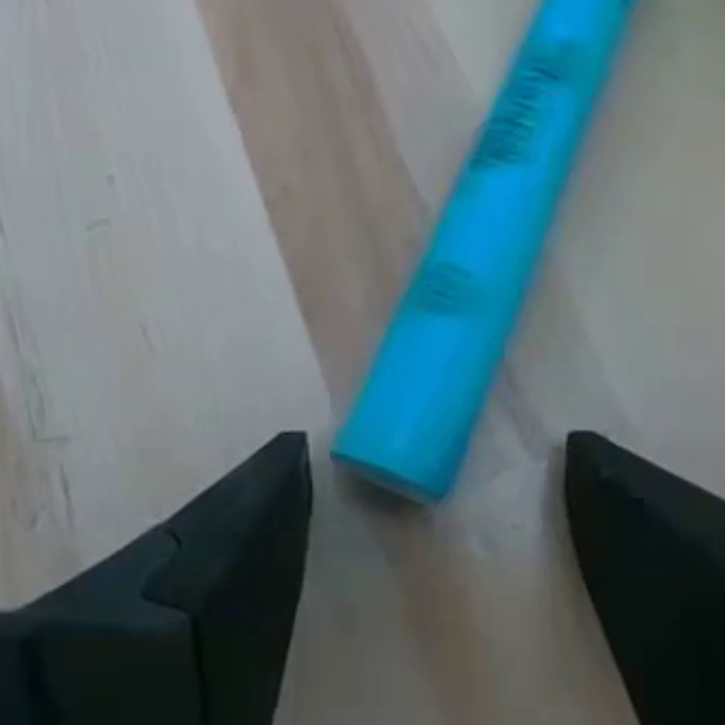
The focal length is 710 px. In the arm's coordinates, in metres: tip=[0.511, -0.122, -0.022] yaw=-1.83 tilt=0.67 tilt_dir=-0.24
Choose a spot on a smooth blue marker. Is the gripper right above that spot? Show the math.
Smooth blue marker: at (496, 223)
Where the gripper would land: (435, 456)
Error right in the image ≈ 0.008 m
Error up in the image ≈ 0.029 m
Image right, in the arm's axes = (cos(yaw), sin(yaw)) = (cos(-1.83), sin(-1.83)) = (-0.256, -0.967)
Image up, in the arm's axes = (-sin(yaw), cos(yaw)) = (0.967, -0.256)
Move = error right × image right + error up × image up = 0.008 × (-0.256, -0.967) + 0.029 × (0.967, -0.256) = (0.026, -0.015) m
Target = tip + move = (0.511, -0.122) + (0.026, -0.015) = (0.537, -0.137) m
Distance to move = √(0.026² + (-0.015)²) = 0.030 m
Lined up (within 0.02 m)? 0.030 ≥ 0.02, so no
